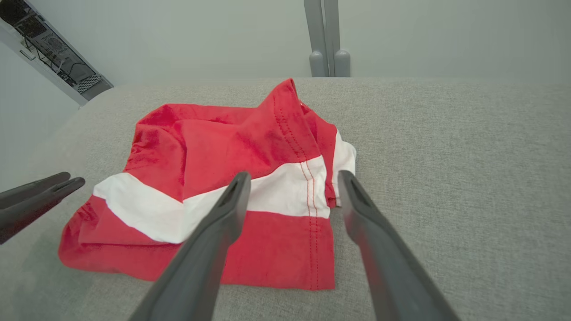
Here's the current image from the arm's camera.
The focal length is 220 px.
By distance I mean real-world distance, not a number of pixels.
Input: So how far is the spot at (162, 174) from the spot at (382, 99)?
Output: 0.259m.
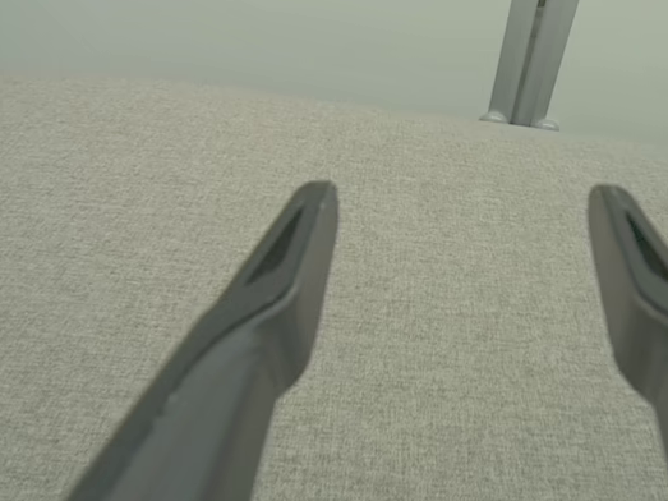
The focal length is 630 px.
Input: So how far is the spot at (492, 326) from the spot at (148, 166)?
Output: 0.207m.
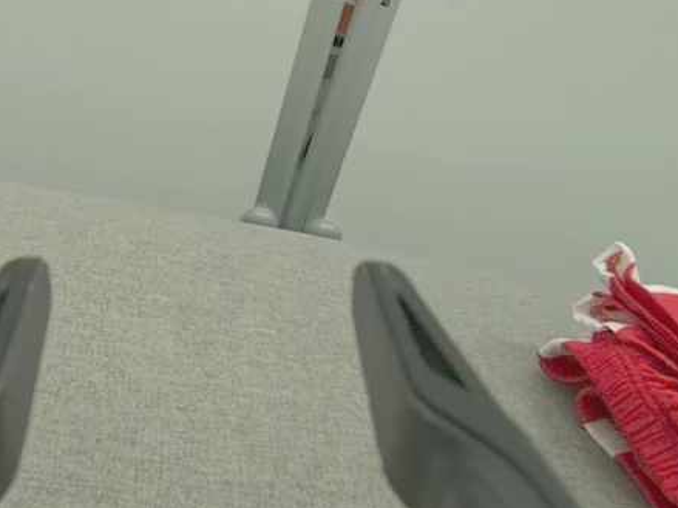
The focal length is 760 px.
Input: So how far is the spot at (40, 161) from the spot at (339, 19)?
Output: 0.321m.
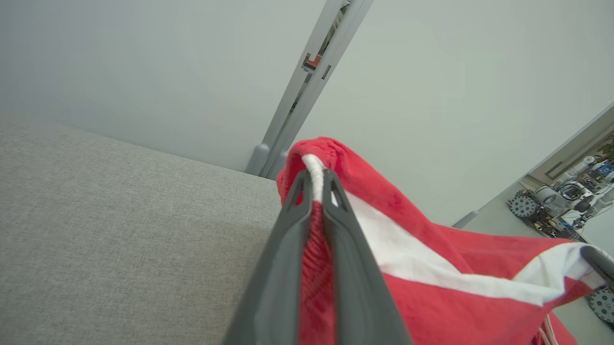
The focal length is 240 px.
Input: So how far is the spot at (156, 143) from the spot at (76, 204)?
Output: 0.431m.
